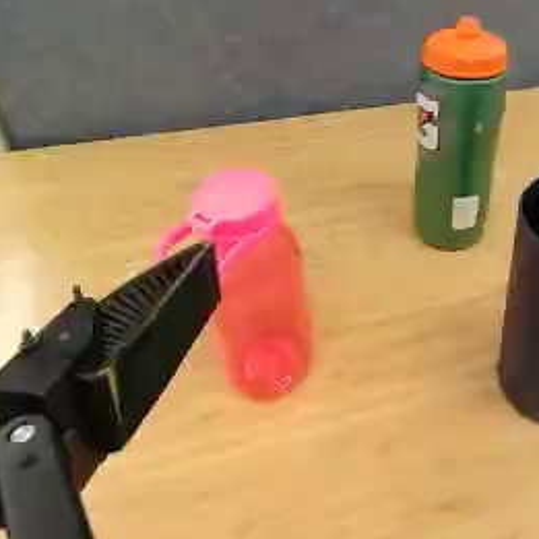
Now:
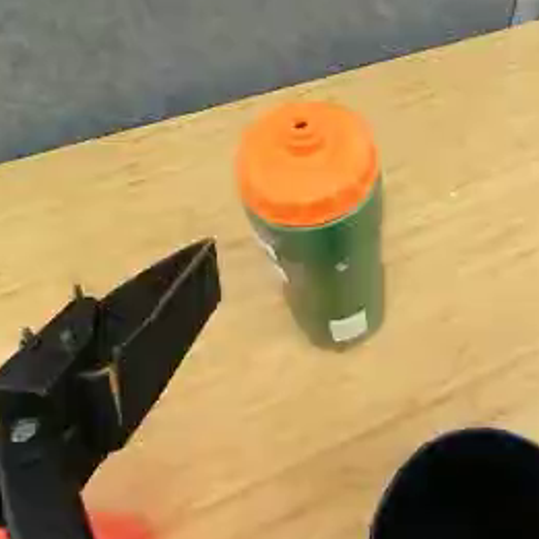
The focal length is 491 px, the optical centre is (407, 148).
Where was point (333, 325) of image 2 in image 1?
[455, 203]
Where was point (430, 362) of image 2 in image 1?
hidden
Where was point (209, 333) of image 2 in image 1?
[348, 232]
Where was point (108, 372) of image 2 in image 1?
on the gripper
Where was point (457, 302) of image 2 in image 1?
out of view
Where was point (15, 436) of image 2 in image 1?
on the gripper
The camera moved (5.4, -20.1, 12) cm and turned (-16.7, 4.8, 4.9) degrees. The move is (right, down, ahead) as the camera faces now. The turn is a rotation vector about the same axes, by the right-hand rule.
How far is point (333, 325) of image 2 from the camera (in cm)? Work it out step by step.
Same point in image 1: (455, 203)
Lens distortion: small
Without the rotation = (455, 203) rotated by (16.7, -4.8, -4.9) degrees = (412, 56)
Shift in y = 56 - 325 = -269 px
Pixels from centre = 56 - 148 = -92 px
Depth = (focal length × move down - pixels from centre × move ahead) / shift = (491 × (-20.1) - (-92) × 12) / (-269) = (-9869.1 - (-1104)) / (-269) = -8765.1 / (-269) = 32.6 cm
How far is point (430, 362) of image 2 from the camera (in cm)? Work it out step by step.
Same point in image 1: hidden, so can't triangulate
Estimated depth ≈ 37.6 cm
